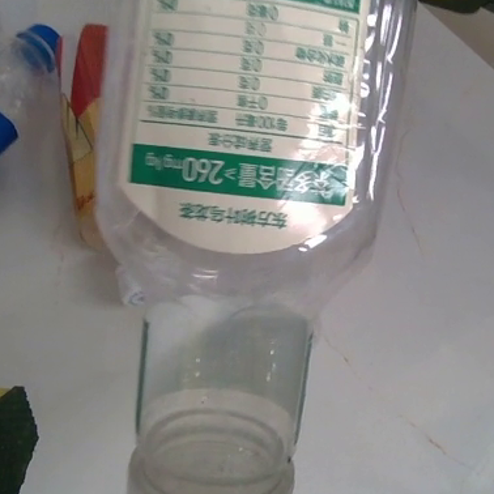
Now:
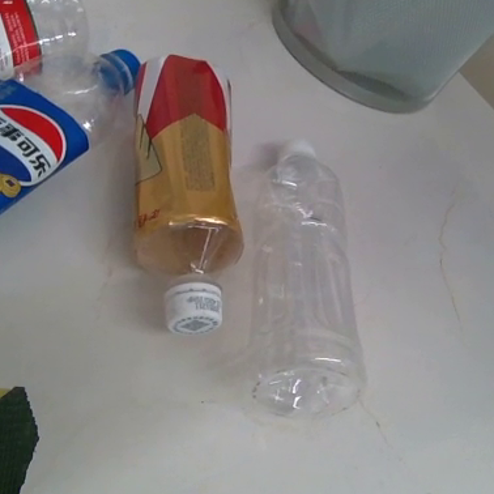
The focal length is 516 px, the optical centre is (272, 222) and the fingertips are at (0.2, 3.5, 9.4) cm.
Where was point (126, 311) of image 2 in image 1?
[83, 292]
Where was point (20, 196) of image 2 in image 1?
out of view
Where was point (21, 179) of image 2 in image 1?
out of view
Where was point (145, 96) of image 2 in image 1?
[66, 73]
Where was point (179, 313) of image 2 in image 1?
[131, 288]
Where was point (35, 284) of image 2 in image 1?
out of view
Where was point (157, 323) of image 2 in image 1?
[113, 299]
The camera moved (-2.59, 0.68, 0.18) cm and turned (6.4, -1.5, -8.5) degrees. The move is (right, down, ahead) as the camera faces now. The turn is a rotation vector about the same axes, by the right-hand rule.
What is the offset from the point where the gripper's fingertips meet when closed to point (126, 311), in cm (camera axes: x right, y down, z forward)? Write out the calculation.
Same point in image 1: (83, 292)
Lens distortion: small
With the camera's turn undone = (83, 292) rotated by (-6.4, 1.5, 8.5) degrees = (82, 322)
Parallax in x = 82 - 126 = -44 px
Pixels from centre = 82 - 272 = -190 px
Depth = (focal length * move right - pixels from centre * move ahead) / parallax = (516 * (-2.59) - (-190) * 0.18) / (-44) = (-1336.44 - (-34.2)) / (-44) = -1302.24 / (-44) = 29.6 cm
Right of the camera = (x - centre x) * depth / focal length = (126 - 272) * 29.6 / 516 = -8.4 cm
Down from the camera = (y - centre y) * depth / focal length = (311 - 222) * 29.6 / 516 = 5.1 cm
Offset = (right, down, depth) - fingertips = (-8.4, 5.1, 29.6) - (0.2, 3.5, 9.4) = (-8.6, 1.6, 20.2) cm
Between the fingers? no
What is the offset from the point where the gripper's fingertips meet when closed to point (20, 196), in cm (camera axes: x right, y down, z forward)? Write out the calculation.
Same point in image 1: out of view, so can't triangulate
Depth by eye: about 27.6 cm
Right of the camera = (x - centre x) * depth / focal length = (20 - 272) * 27.6 / 516 = -13.5 cm
Down from the camera = (y - centre y) * depth / focal length = (196 - 222) * 27.6 / 516 = -1.4 cm
Offset = (right, down, depth) - fingertips = (-13.5, -1.4, 27.6) - (0.2, 3.5, 9.4) = (-13.7, -4.9, 18.2) cm
Between the fingers? no
